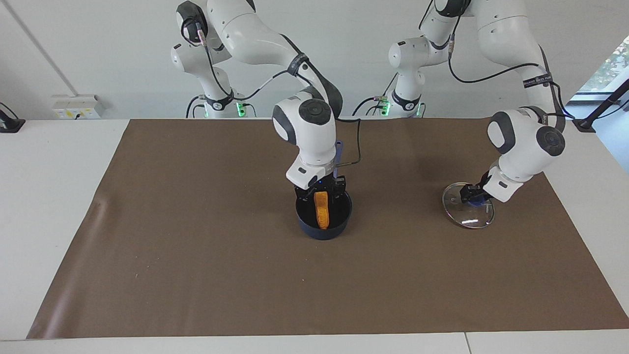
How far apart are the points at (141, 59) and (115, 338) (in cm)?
147.7
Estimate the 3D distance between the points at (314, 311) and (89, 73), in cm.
185.4
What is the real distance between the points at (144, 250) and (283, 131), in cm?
58.6
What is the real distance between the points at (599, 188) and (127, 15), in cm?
215.6
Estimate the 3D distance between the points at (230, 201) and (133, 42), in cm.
120.1
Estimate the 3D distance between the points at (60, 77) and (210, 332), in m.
1.81
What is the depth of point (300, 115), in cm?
62.2
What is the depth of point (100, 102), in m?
1.89
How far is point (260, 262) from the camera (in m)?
0.89
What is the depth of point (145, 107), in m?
1.95
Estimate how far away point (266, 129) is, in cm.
121.0
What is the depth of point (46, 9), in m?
1.43
